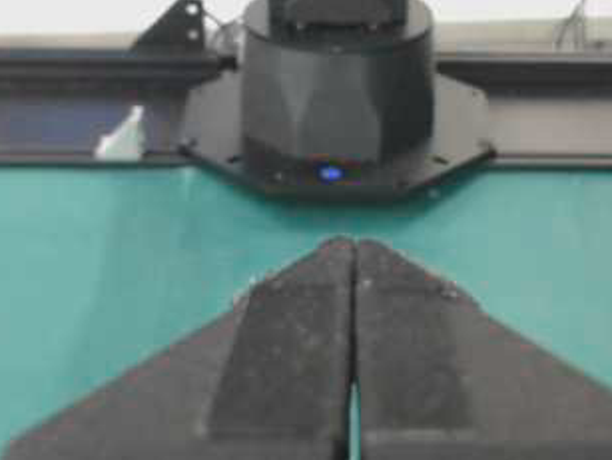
**Point (597, 68) or point (202, 381): which one is nearer the camera?**
point (202, 381)

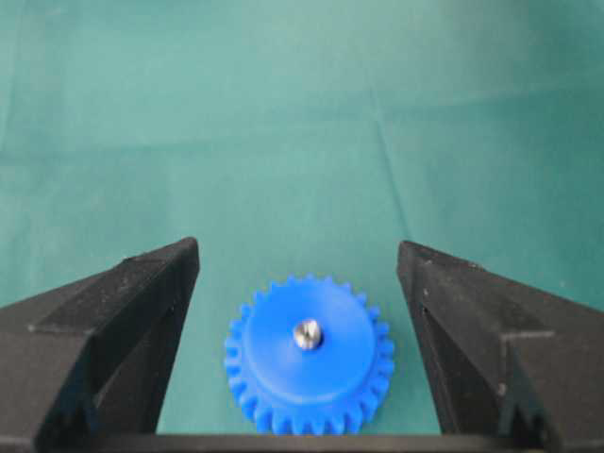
**Point (565, 143) or point (508, 384): which one is nearer the camera?**
point (508, 384)

